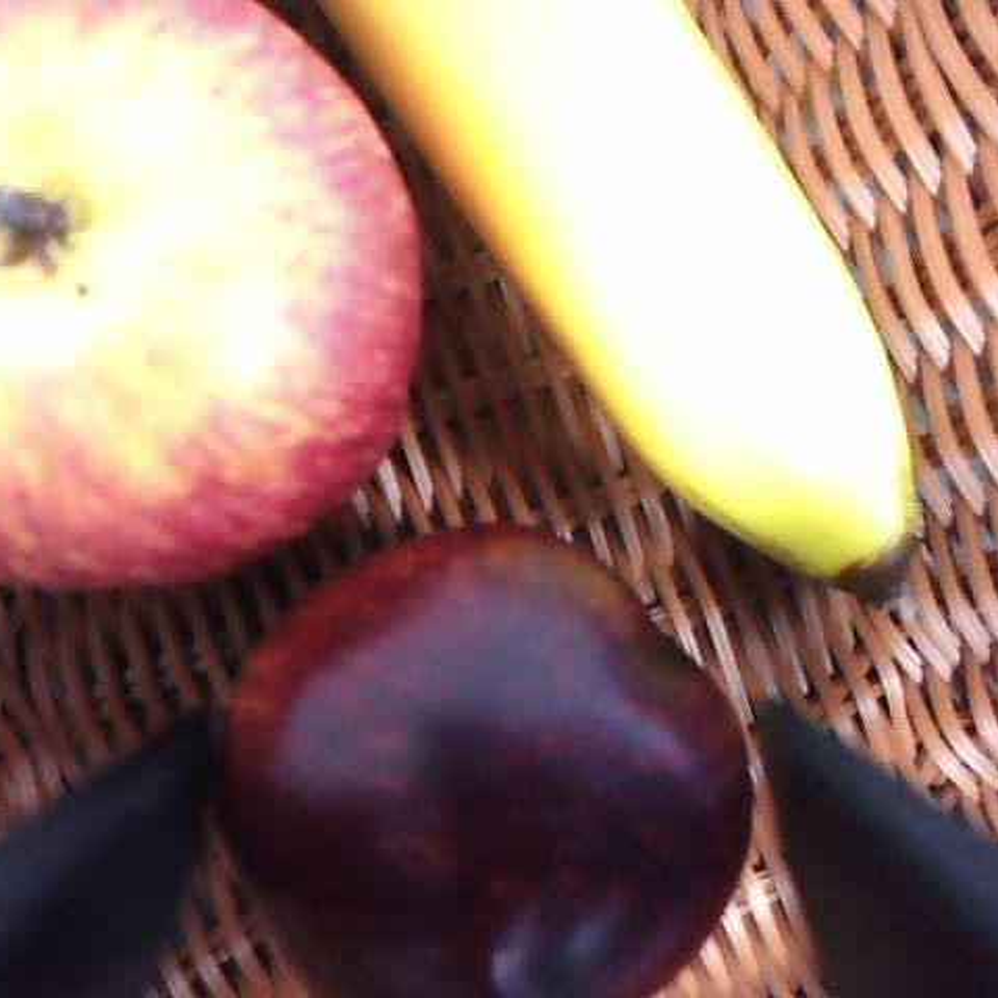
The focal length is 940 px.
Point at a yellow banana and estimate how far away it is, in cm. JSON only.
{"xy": [641, 250], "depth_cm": 11.1}
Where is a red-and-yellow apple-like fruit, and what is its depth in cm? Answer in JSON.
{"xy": [102, 281], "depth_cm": 8.6}
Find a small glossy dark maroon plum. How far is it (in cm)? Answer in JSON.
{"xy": [485, 759], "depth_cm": 9.2}
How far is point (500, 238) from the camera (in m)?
0.12
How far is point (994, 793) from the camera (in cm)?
14.6
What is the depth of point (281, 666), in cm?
10.2
